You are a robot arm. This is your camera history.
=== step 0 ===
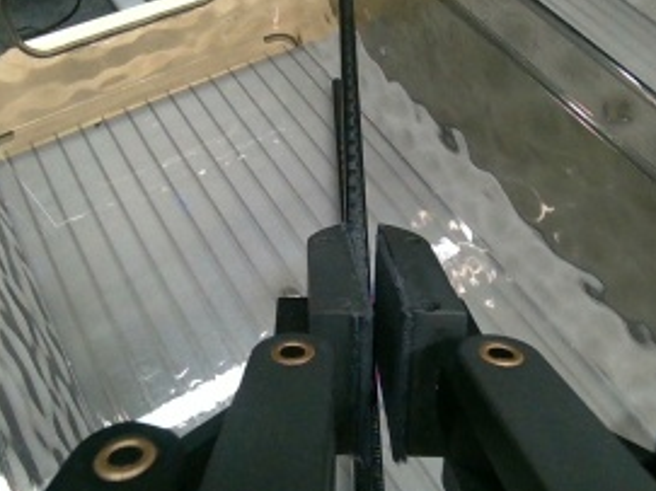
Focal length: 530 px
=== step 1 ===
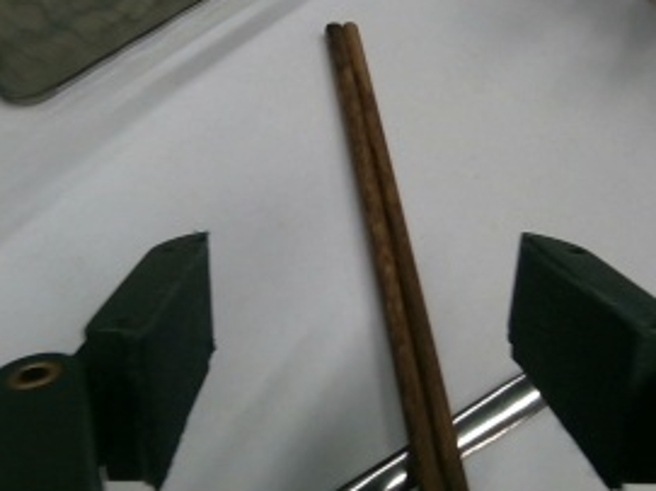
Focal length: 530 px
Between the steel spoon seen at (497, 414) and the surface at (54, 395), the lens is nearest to the surface at (54, 395).
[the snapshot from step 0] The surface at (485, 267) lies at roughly 19.7 centimetres from the camera.
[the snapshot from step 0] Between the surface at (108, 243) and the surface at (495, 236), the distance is 14.3 centimetres.
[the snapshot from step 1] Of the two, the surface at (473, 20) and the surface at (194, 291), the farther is the surface at (473, 20).
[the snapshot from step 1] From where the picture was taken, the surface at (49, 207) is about 15.5 centimetres away.
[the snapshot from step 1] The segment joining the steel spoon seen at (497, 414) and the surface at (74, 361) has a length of 10.9 centimetres.
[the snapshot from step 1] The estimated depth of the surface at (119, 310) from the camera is 7.1 centimetres.
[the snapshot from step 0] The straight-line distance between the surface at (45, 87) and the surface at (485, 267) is 18.5 centimetres.
